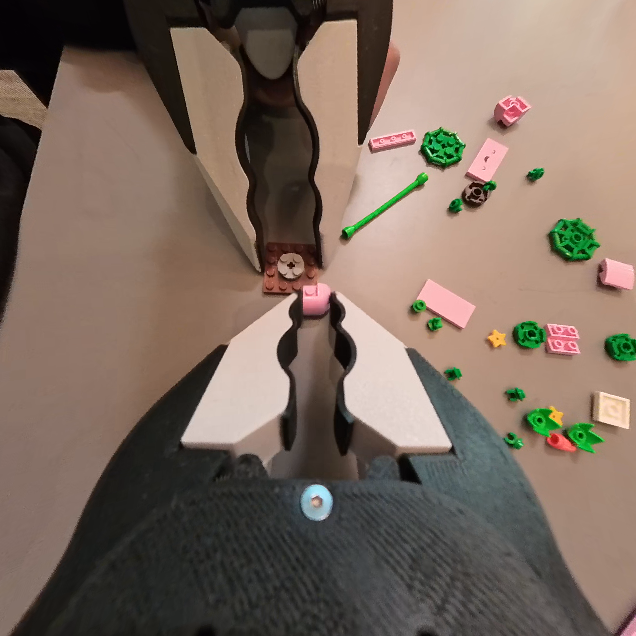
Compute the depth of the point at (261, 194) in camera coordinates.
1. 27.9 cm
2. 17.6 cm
2
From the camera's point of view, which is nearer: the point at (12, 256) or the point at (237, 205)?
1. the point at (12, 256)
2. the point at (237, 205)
2
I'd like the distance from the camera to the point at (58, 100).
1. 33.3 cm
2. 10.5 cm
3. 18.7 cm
3
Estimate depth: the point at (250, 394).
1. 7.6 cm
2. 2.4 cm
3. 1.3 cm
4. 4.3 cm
1
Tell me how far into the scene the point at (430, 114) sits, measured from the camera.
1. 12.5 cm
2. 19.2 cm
2
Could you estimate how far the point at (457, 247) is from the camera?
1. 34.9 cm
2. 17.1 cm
2
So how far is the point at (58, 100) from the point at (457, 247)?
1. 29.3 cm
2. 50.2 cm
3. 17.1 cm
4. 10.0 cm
1
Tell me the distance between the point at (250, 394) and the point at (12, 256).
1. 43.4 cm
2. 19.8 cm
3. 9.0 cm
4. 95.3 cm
2
